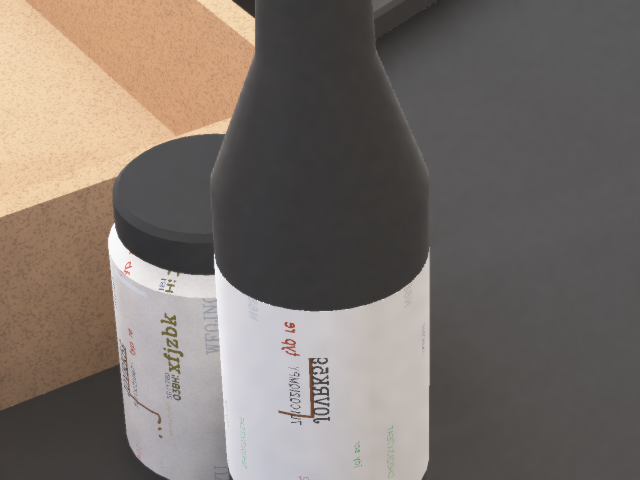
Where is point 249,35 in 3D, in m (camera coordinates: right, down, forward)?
(-0.025, -0.074, 0.807)

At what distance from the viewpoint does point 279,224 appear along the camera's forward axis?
0.59m

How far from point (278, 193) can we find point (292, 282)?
0.084 feet

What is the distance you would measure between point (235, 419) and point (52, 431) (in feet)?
0.40

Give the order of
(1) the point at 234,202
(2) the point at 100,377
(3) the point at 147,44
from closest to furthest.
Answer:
(1) the point at 234,202
(2) the point at 100,377
(3) the point at 147,44

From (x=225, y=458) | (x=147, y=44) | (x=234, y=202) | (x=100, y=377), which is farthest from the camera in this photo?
(x=147, y=44)

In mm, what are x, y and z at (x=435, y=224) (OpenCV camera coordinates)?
(43, -6, 838)

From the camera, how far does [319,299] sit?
600 millimetres

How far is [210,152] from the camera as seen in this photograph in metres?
0.70

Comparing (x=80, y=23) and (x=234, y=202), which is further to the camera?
(x=80, y=23)

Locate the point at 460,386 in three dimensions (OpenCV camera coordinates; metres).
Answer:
(0.047, 0.049, 0.758)

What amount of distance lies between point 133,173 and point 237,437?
0.308 feet

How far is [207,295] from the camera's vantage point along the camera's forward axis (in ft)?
2.19

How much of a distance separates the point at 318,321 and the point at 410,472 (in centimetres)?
7.0

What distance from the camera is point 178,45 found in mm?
858

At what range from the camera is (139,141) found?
0.89m

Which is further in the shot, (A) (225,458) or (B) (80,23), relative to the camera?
(B) (80,23)

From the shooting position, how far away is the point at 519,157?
2.869 feet

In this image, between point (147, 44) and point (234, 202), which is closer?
point (234, 202)

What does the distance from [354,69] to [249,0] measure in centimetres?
38.9

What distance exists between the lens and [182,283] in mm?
669

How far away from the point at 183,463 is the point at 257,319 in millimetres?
111

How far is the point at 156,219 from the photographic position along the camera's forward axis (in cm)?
66.6
